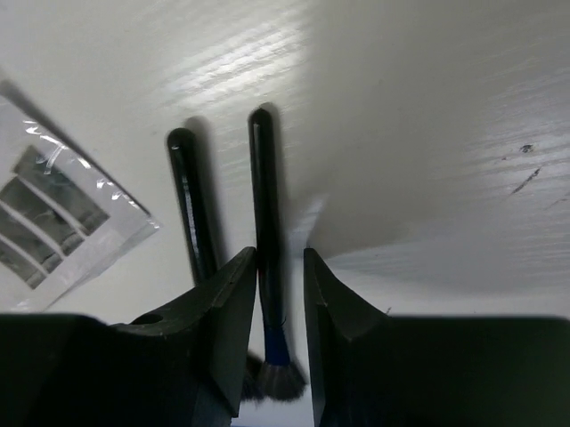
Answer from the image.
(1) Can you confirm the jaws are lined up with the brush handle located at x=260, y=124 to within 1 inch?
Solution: nope
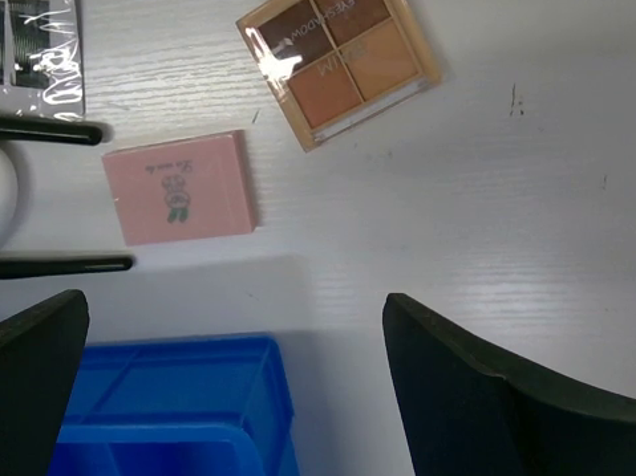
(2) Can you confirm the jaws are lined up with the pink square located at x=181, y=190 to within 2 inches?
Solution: nope
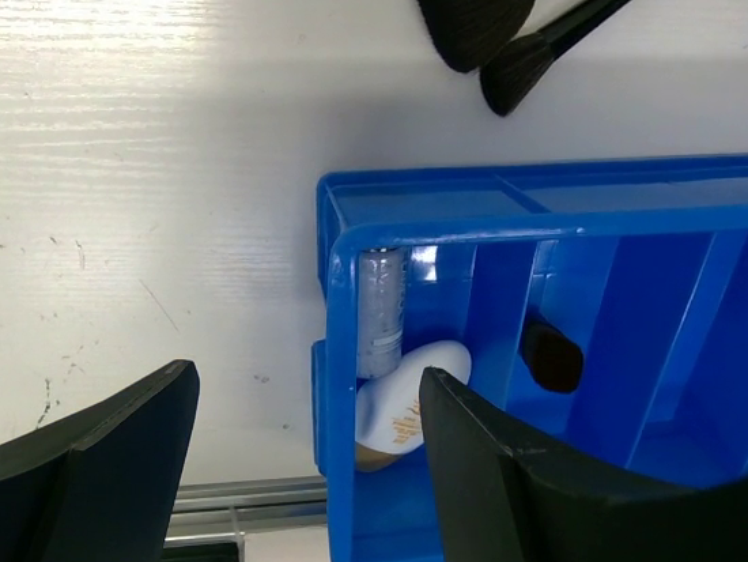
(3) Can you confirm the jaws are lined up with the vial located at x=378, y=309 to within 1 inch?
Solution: nope
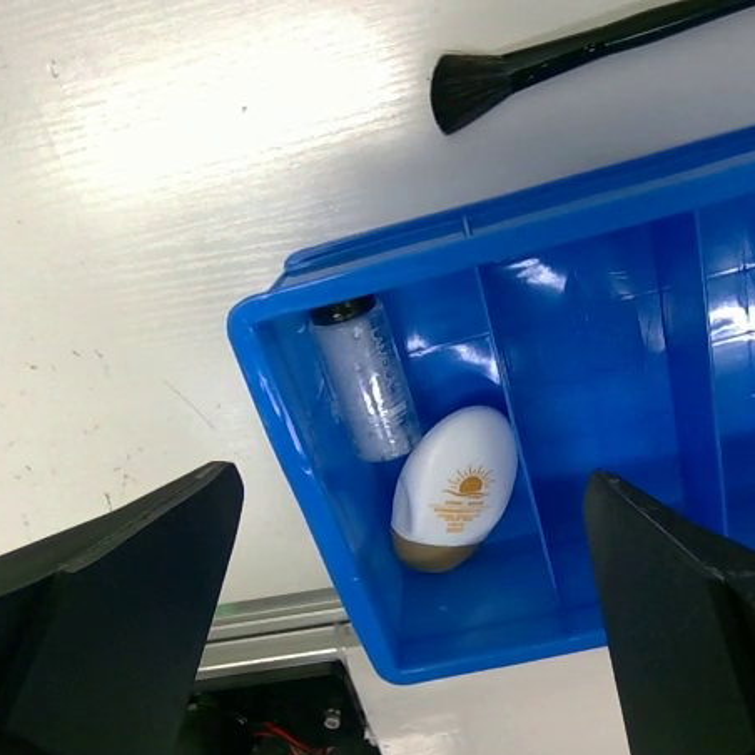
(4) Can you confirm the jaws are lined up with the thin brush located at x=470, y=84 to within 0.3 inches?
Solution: nope
